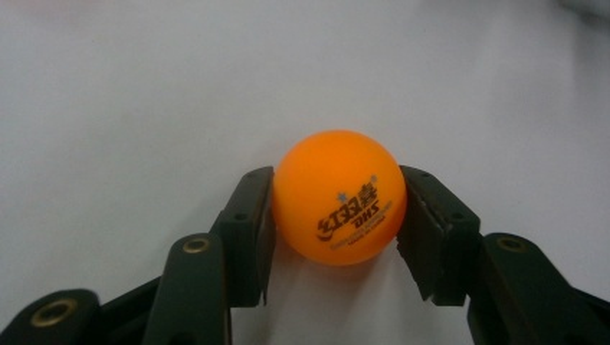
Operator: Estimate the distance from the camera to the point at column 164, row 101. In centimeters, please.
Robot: 13.5
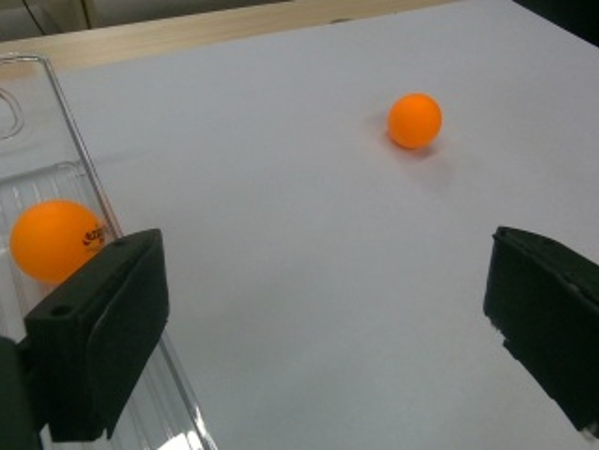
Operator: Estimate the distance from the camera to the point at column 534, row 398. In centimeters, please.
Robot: 20.8
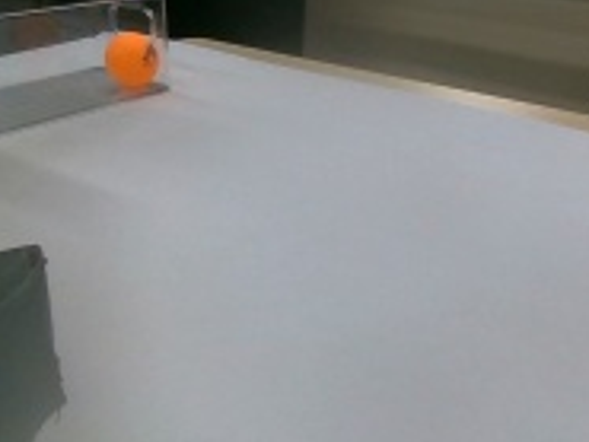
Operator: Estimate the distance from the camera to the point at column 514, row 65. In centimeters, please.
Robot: 158.6
